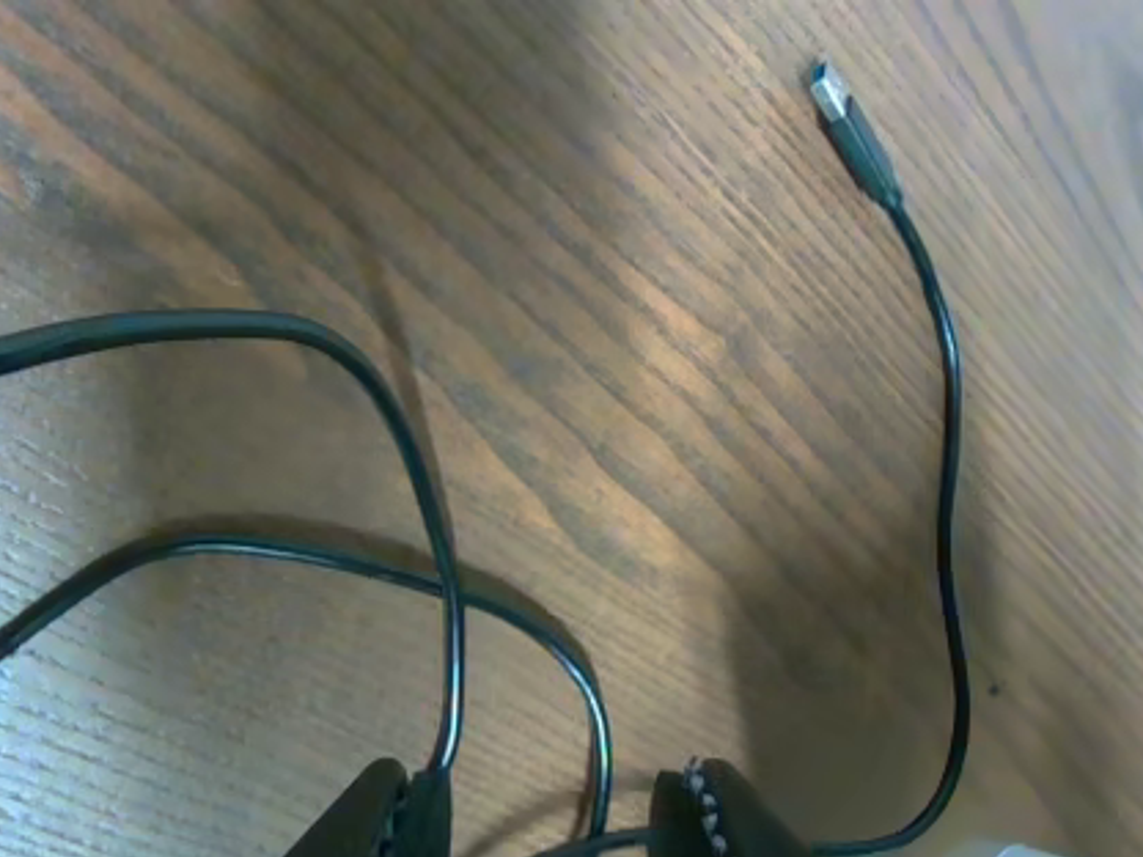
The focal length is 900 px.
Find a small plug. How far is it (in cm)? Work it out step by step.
Location: (861, 149)
Endpoints: (815, 67), (893, 206)
Apparent size = √((893 - 815)² + (206 - 67)²) = 159 px
Real size ≈ 4.6 cm
Distance = focal length × real size / apparent size = 900 × 4.6 / 159 = 26.0 cm
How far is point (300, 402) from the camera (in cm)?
18.9
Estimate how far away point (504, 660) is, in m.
0.217
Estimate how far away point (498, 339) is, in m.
0.210
